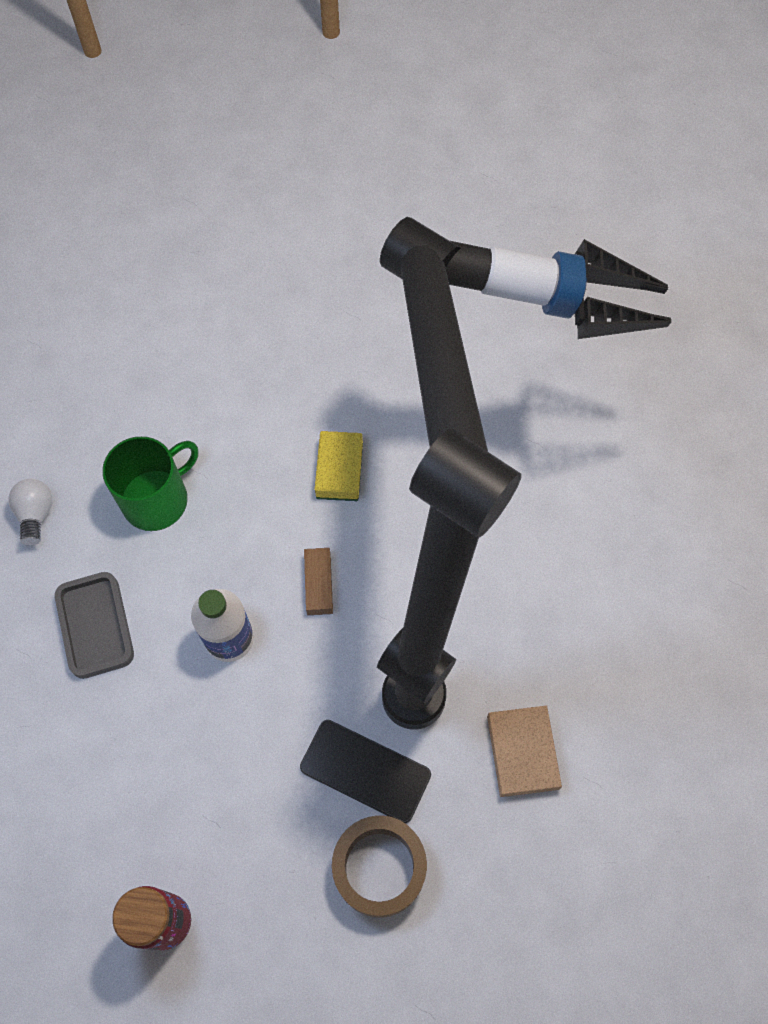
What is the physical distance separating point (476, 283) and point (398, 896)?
0.660 metres

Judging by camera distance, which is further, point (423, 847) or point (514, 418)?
point (514, 418)

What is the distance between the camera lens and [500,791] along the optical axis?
124.0 centimetres

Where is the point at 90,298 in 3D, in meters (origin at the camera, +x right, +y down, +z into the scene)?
(-0.417, -0.303, 1.527)

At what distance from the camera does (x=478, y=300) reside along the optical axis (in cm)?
152.1

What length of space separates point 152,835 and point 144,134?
40.80 inches

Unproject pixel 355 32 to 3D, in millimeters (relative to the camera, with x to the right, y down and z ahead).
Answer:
(-46, -768, 1721)

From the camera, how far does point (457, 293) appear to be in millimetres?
1526

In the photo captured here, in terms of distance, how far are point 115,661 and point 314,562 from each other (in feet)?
0.883

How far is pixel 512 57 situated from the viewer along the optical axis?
1698 millimetres

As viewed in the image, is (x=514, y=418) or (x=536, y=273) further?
(x=514, y=418)

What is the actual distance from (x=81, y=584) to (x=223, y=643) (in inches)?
8.87

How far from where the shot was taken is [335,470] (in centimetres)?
138.5

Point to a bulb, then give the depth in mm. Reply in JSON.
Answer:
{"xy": [30, 508], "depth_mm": 1351}

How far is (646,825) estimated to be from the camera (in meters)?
1.239

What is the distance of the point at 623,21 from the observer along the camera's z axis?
172.7 cm

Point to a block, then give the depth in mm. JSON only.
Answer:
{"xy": [318, 581], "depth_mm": 1334}

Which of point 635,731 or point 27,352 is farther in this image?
point 27,352

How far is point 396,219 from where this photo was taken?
5.173 ft
